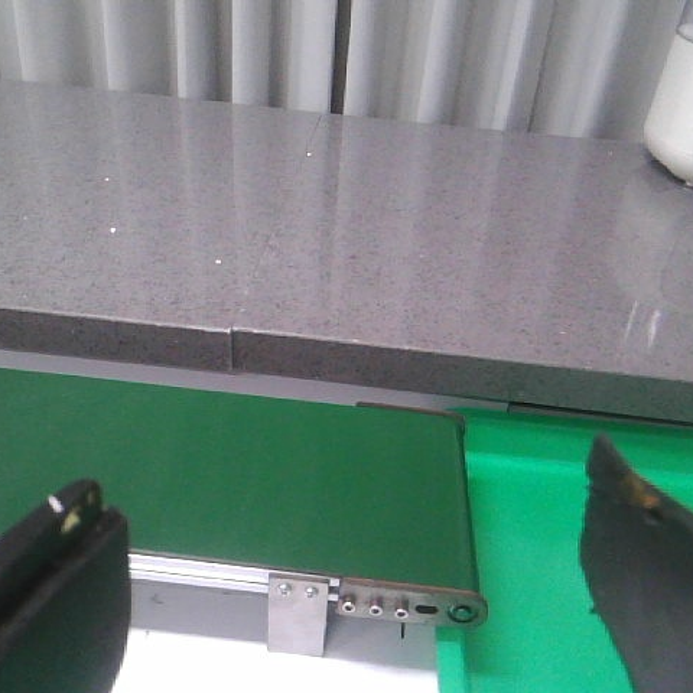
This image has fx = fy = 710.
Centering the tool tip on the bright green tray at column 556, row 549 calls for a sideways translation of 15.3 centimeters to the right.
In this camera frame, the fingers aim at the bright green tray at column 556, row 549 once they move down.
The gripper's remaining advance to be level with the bright green tray at column 556, row 549 is 32.5 centimeters.
